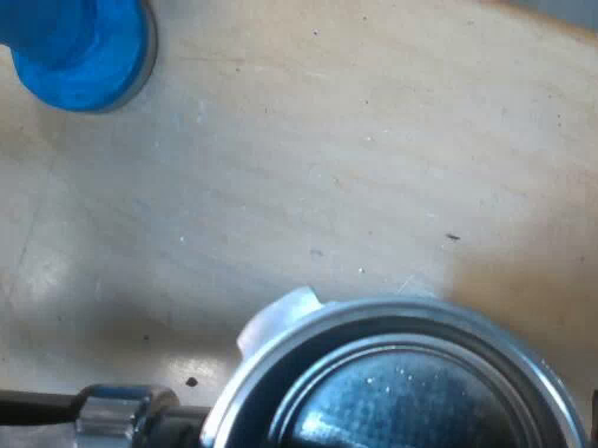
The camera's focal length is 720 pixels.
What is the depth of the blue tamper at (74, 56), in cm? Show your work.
Physical span ≈ 4.9 cm
Edge pixels: (12, 56), (157, 56)
Span in pixels = 157 - 12 = 145 px
Depth = focal length * physical span / span in pixels = 720 * 4.9 / 145 = 24.3 cm
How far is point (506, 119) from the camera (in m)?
0.233
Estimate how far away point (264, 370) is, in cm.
10.5
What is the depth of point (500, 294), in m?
0.234
